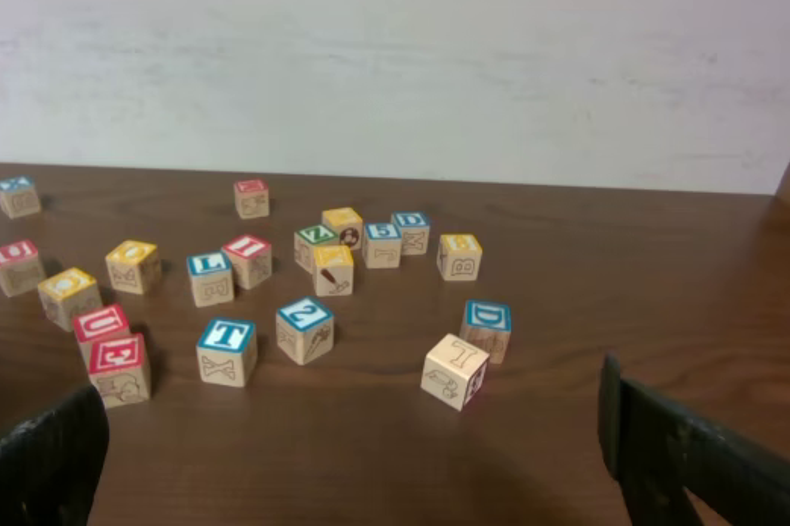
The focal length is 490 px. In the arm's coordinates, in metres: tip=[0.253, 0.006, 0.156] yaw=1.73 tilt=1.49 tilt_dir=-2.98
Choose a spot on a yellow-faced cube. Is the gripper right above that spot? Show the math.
Yellow-faced cube: at (68, 291)
Going straight down, the gripper lands: below the image
Error right in the image ≈ -0.197 m
Error up in the image ≈ 0.219 m
Image right, in the arm's axes = (cos(yaw), sin(yaw)) = (cos(1.73), sin(1.73)) = (-0.159, 0.987)
Image up, in the arm's axes = (-sin(yaw), cos(yaw)) = (-0.987, -0.159)
Move = error right × image right + error up × image up = -0.197 × (-0.159, 0.987) + 0.219 × (-0.987, -0.159) = (-0.185, -0.229) m
Goal = tip + move = (0.253, 0.006) + (-0.185, -0.229) = (0.068, -0.223) m
Length of the move = √((-0.185)² + (-0.229)²) = 0.294 m
Lined up (within 0.02 m)? 0.294 ≥ 0.02, so no
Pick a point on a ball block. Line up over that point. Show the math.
Ball block: at (226, 344)
Going straight down, the gripper lands: below the image
Error right in the image ≈ -0.075 m
Error up in the image ≈ 0.172 m
Image right, in the arm's axes = (cos(yaw), sin(yaw)) = (cos(1.73), sin(1.73)) = (-0.159, 0.987)
Image up, in the arm's axes = (-sin(yaw), cos(yaw)) = (-0.987, -0.159)
Move = error right × image right + error up × image up = -0.075 × (-0.159, 0.987) + 0.172 × (-0.987, -0.159) = (-0.158, -0.101) m
Goal = tip + move = (0.253, 0.006) + (-0.158, -0.101) = (0.095, -0.095) m
Length of the move = √((-0.158)² + (-0.101)²) = 0.188 m
Lined up already (within 0.02 m)? 0.188 ≥ 0.02, so no
